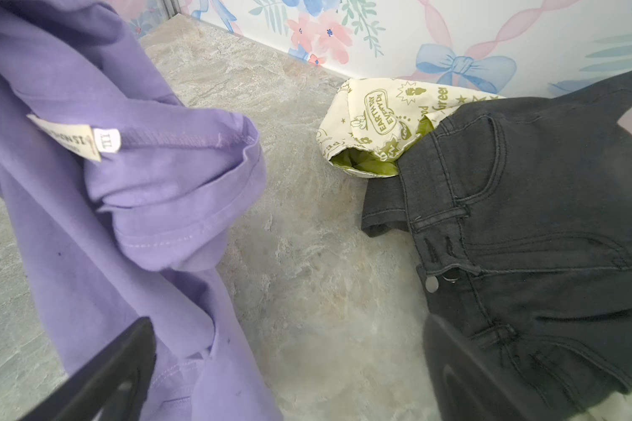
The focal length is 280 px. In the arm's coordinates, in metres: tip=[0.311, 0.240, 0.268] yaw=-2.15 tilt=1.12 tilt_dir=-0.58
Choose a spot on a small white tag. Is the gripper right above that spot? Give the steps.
Small white tag: pixel (82, 138)
Spot straight below the gripper: (291, 379)
Error right in the image ≈ -0.086 m
Error up in the image ≈ 0.068 m
Image right, in the arm's axes = (cos(yaw), sin(yaw)) = (cos(-2.15), sin(-2.15)) = (-0.547, -0.837)
Image up, in the arm's axes = (-sin(yaw), cos(yaw)) = (0.837, -0.547)
Move = error right * image right + error up * image up = -0.086 * (-0.547, -0.837) + 0.068 * (0.837, -0.547) = (0.104, 0.035) m
Goal = tip + move = (0.311, 0.240) + (0.104, 0.035) = (0.415, 0.275) m
Length of the move = sqrt(0.104^2 + 0.035^2) = 0.110 m
Lined up (within 0.02 m)? 0.110 >= 0.02, so no
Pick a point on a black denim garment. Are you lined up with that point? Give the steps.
Black denim garment: pixel (541, 225)
Spot straight below the gripper: (291, 379)
Error right in the image ≈ 0.243 m
Error up in the image ≈ 0.106 m
Image right, in the arm's axes = (cos(yaw), sin(yaw)) = (cos(-2.15), sin(-2.15)) = (-0.547, -0.837)
Image up, in the arm's axes = (-sin(yaw), cos(yaw)) = (0.837, -0.547)
Move = error right * image right + error up * image up = 0.243 * (-0.547, -0.837) + 0.106 * (0.837, -0.547) = (-0.044, -0.261) m
Goal = tip + move = (0.311, 0.240) + (-0.044, -0.261) = (0.267, -0.021) m
Length of the move = sqrt((-0.044)^2 + (-0.261)^2) = 0.265 m
Lined up (within 0.02 m)? 0.265 >= 0.02, so no
